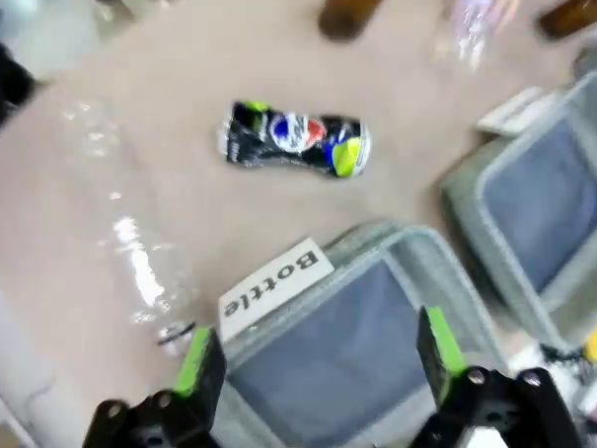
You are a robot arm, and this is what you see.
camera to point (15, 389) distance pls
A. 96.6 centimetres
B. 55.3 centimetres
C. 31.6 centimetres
C. 31.6 centimetres
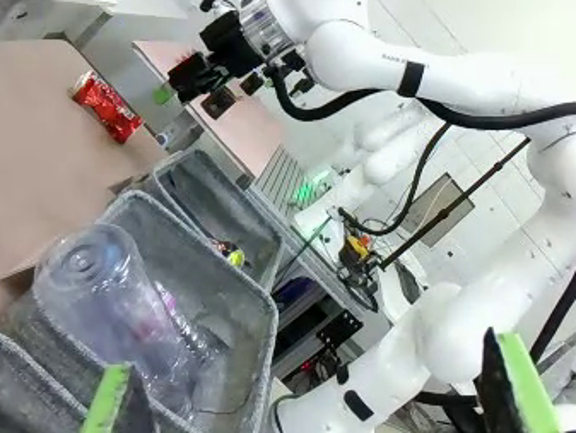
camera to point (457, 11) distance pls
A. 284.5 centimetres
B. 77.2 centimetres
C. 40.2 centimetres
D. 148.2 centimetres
A. 284.5 centimetres
